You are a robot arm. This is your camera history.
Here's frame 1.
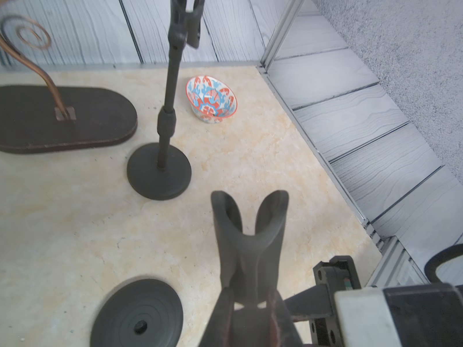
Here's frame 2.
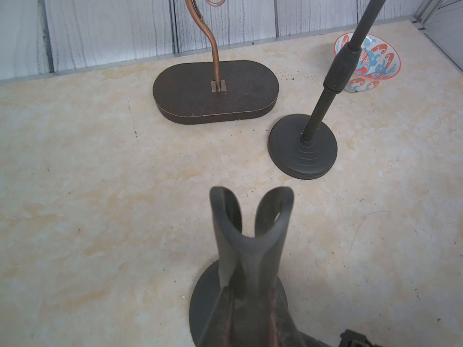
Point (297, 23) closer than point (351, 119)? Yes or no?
No.
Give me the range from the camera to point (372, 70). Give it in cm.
37.7
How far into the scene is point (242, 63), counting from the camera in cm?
37.8
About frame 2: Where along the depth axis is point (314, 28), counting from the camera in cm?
47.6
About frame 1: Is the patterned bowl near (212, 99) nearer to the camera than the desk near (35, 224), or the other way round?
desk
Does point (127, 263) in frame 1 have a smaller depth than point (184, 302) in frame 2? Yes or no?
No.
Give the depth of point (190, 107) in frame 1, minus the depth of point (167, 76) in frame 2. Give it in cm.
14.1
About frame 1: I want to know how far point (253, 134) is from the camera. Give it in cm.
53.6
